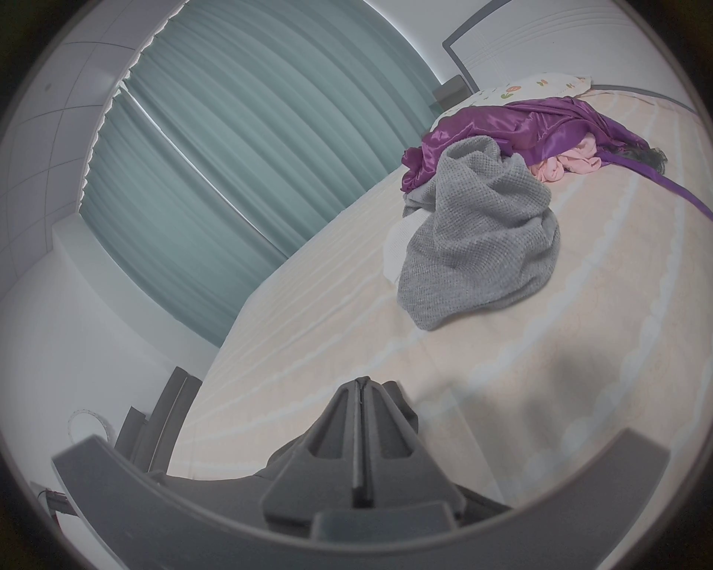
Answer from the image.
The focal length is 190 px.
Query: Give me the depth of the point at (195, 353). No need to be exact. Tell me briefly.
Result: Estimated at 1.83m.
Query: Give me the depth of the point at (228, 276). No need to be exact. Tell me briefly.
Result: Estimated at 1.56m.
Query: Give me the depth of the point at (344, 160). No need to be exact. Tell me briefly.
Result: Estimated at 1.15m.
Query: Give me the depth of the point at (368, 128). No need to be exact. Tell me briefly.
Result: Estimated at 1.06m.
Query: Give me the depth of the point at (191, 349). No need to be exact. Tell me briefly.
Result: Estimated at 1.81m.
Query: Give me the depth of the point at (502, 137). No need to be exact. Tell me briefly.
Result: Estimated at 0.15m.
Query: Checking: how far is the point at (191, 349) from the point at (344, 160)? No need to be exact. Tell me briefly.
Result: About 2.57m apart.
Query: How far is the point at (228, 276) away from the point at (368, 128)? No need to be exact. Tell me briefly.
Result: roughly 1.66m
